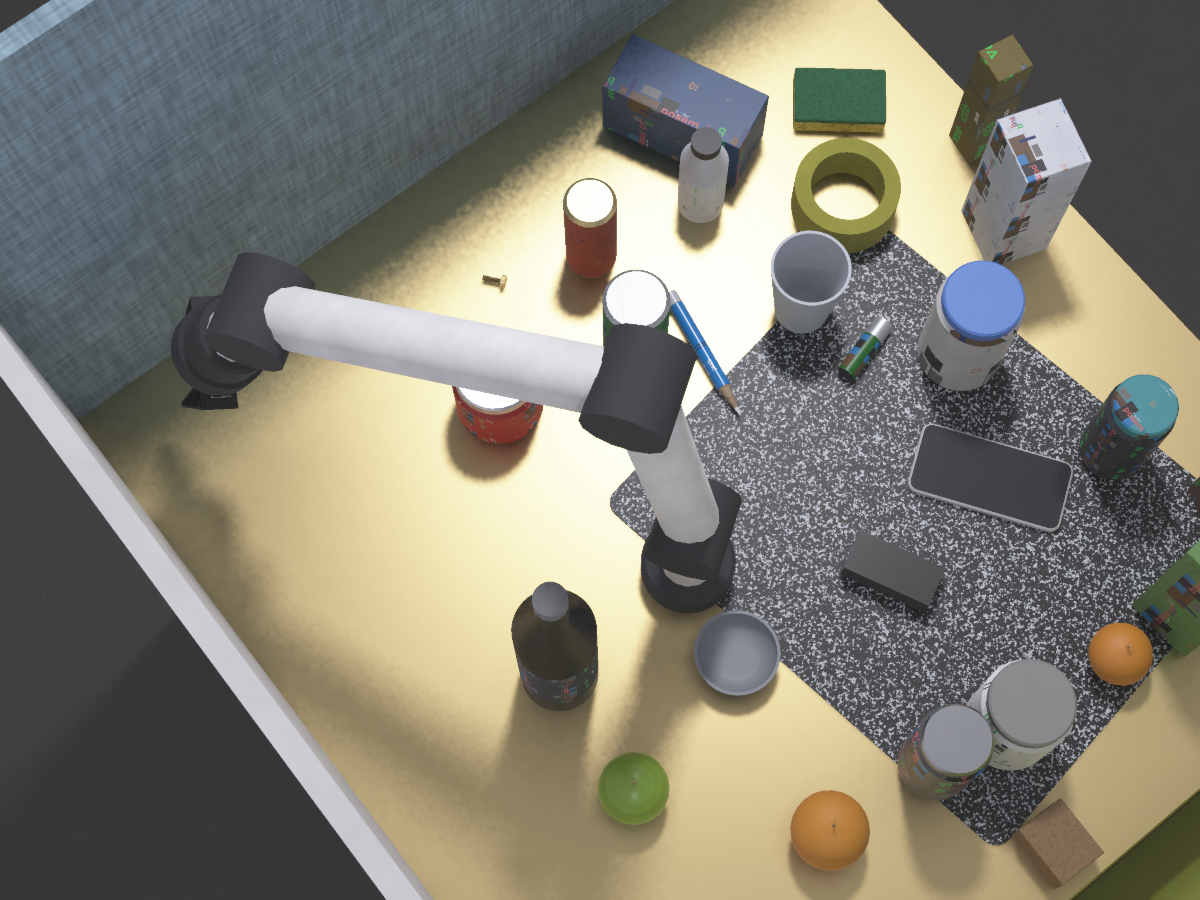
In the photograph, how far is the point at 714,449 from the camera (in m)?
1.986

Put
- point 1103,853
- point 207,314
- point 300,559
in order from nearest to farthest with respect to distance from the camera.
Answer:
point 207,314 → point 1103,853 → point 300,559

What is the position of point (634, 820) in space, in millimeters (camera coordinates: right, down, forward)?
(32, 344, 1831)

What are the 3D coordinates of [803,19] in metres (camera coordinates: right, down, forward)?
(0.221, -0.467, 2.139)

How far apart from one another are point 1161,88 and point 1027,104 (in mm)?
203

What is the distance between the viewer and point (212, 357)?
1706mm

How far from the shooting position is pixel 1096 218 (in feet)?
9.433

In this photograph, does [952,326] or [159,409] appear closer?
[952,326]

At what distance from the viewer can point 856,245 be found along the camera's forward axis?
203.4cm

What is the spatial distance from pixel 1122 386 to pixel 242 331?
82.1 centimetres

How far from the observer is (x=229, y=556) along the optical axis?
195.6 cm

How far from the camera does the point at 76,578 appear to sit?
8.917 feet

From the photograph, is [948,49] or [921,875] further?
[948,49]

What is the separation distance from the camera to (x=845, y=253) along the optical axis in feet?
6.355

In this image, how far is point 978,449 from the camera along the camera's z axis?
1975mm

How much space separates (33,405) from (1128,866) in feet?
4.989

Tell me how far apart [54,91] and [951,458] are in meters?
0.938
